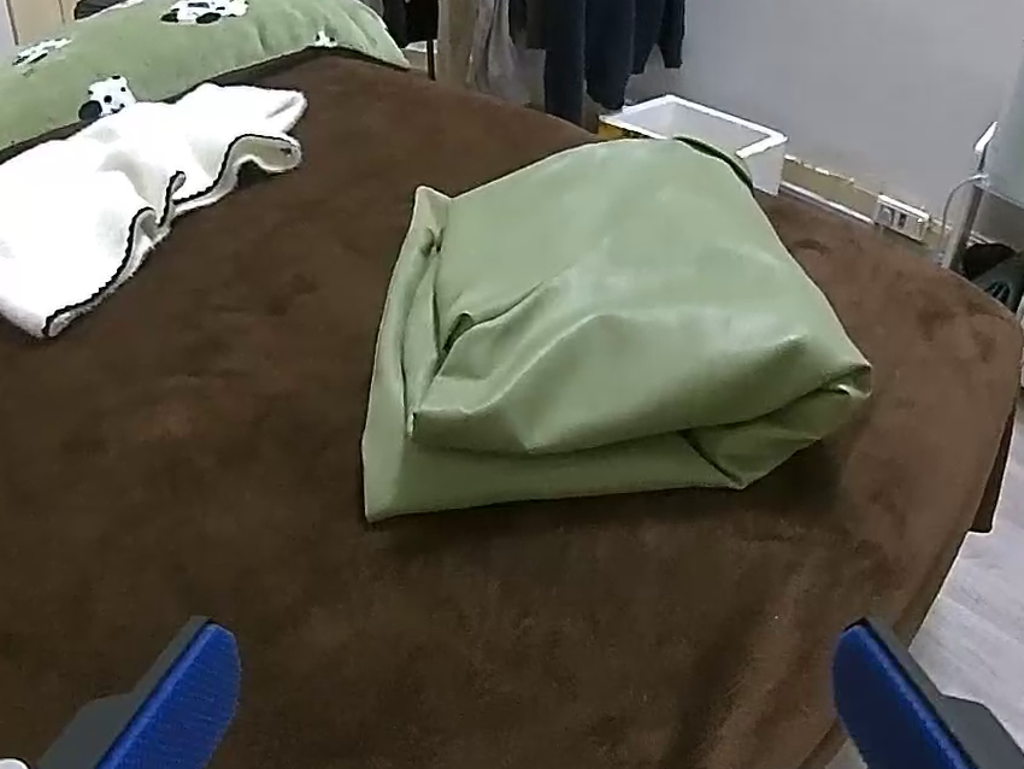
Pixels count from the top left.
estimated width of the green quilt at (605, 320):
11.0 inches
distance the brown bedspread at (492, 711) to the green quilt at (605, 320):
8.5 inches
more remote of the green quilt at (605, 320) and the brown bedspread:
the green quilt
